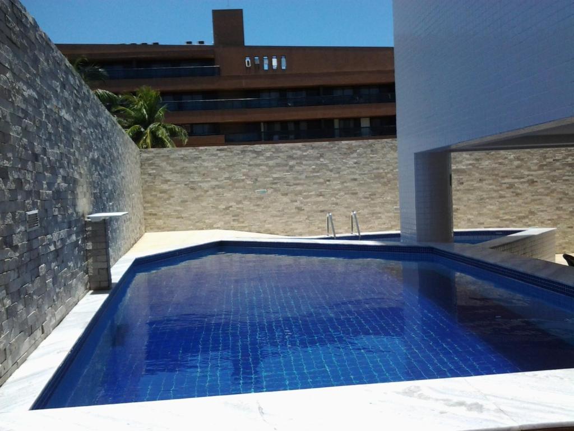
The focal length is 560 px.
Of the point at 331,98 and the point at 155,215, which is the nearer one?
the point at 155,215

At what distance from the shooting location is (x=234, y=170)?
17047 mm

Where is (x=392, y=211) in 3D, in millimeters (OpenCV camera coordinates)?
(3201, -111, 17094)

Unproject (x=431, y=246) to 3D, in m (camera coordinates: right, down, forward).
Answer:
(2.84, 0.60, 11.01)

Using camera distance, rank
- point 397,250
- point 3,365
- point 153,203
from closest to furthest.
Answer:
point 3,365 → point 397,250 → point 153,203

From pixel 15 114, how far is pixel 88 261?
3.37 m

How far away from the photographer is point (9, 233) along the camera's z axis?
4.34 metres

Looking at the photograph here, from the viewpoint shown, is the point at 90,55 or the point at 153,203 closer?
the point at 153,203

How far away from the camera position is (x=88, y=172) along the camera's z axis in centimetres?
847

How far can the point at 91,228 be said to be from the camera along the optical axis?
296 inches

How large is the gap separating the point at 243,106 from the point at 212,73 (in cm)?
261

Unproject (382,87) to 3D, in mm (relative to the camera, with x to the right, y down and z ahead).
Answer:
(5358, -7192, 31656)

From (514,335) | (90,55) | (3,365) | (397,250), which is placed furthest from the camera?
(90,55)

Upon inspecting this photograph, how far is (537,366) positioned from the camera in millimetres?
4582

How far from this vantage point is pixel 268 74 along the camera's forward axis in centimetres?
2997

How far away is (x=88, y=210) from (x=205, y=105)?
2195 centimetres

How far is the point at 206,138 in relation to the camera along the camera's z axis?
97.5 ft

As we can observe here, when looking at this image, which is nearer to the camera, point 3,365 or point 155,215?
point 3,365

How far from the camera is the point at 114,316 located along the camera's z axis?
7.06 m

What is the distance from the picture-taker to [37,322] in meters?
5.03

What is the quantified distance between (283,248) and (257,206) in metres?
4.05

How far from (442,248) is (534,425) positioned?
26.2ft

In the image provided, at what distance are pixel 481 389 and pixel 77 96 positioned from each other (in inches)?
267
